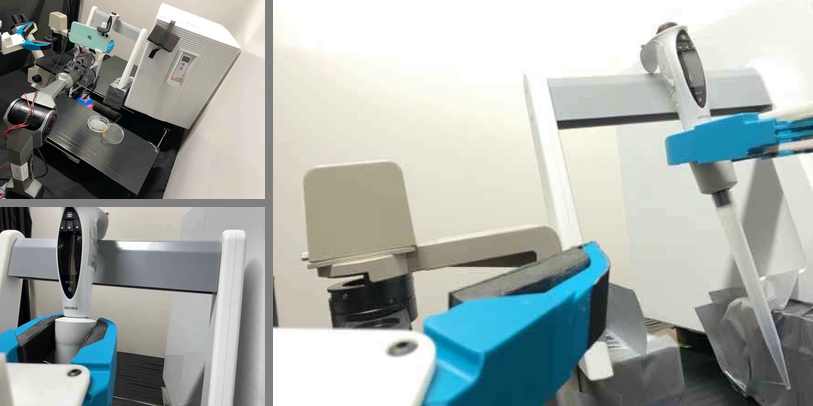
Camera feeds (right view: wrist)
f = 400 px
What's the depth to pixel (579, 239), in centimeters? approximately 34.7 centimeters
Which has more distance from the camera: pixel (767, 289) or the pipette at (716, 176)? pixel (767, 289)
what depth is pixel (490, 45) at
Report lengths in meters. approximately 1.119 meters
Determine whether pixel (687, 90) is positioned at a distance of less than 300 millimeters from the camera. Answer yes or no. no
